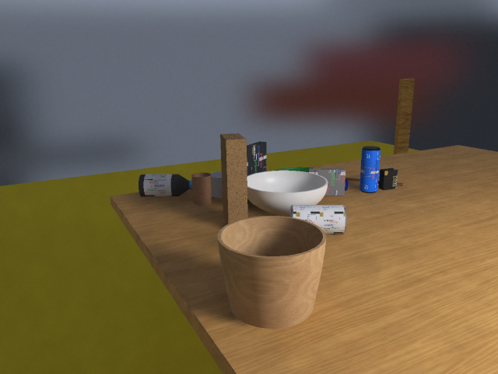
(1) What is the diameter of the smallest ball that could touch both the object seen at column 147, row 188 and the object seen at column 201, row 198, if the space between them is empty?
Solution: approx. 3.2cm
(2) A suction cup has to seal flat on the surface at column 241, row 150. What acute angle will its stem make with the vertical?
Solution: approx. 90 deg
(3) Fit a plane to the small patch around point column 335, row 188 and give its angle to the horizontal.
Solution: approx. 90 deg
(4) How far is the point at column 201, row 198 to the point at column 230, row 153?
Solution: approx. 26.3cm
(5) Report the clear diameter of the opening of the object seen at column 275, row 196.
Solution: approx. 21.9cm
